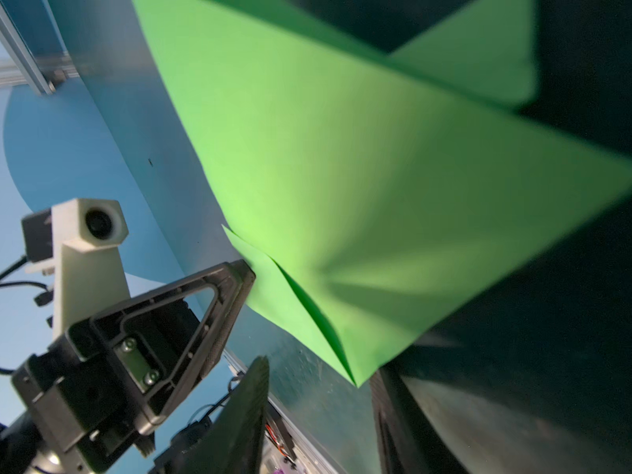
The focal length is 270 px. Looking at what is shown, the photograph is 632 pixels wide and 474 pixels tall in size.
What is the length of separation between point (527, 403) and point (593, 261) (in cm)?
3.6

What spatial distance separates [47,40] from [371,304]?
833mm

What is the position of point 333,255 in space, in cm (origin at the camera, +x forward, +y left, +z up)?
(8.4, -0.5, -0.5)

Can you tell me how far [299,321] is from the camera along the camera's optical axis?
0.134 meters

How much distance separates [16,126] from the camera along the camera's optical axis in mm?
558

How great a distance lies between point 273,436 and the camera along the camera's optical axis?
0.397m

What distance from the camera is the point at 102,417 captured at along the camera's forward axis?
0.422 ft

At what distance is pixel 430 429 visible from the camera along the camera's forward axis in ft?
0.218

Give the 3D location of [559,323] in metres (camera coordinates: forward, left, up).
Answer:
(0.045, -0.041, -0.013)

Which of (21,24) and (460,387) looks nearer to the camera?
(460,387)

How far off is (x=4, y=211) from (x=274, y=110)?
2.623 ft

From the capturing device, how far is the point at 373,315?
8.4cm

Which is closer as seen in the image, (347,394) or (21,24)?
(347,394)

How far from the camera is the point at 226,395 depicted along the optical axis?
68.2 centimetres

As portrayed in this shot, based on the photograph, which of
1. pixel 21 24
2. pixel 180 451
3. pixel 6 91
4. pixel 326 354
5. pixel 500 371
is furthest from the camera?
pixel 6 91

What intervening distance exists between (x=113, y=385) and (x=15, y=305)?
2.134 feet

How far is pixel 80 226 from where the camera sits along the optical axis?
0.500 feet
